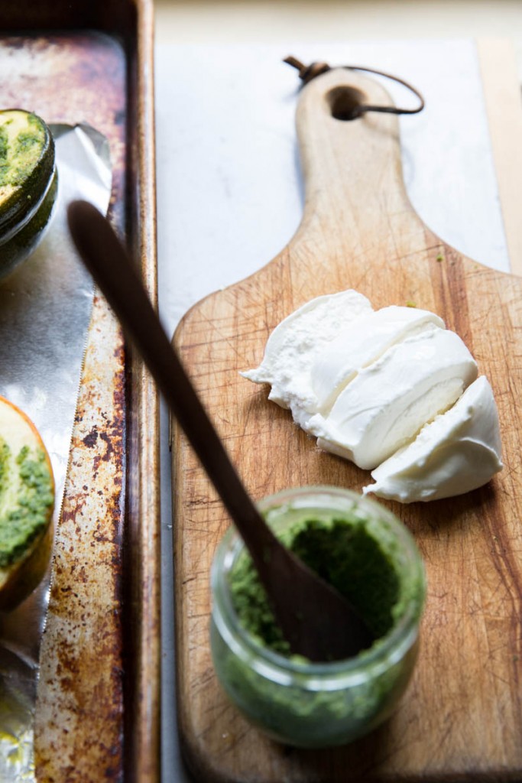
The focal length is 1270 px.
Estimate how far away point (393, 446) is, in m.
0.500
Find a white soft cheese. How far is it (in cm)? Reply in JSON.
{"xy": [387, 395], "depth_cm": 49.4}
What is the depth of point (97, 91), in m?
0.643
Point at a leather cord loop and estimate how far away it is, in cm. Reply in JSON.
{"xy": [360, 108], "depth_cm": 62.8}
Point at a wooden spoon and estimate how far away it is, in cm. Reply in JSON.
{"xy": [274, 564], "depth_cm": 42.6}
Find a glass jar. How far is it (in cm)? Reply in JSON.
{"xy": [299, 680], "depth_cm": 40.0}
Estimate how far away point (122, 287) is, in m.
0.412
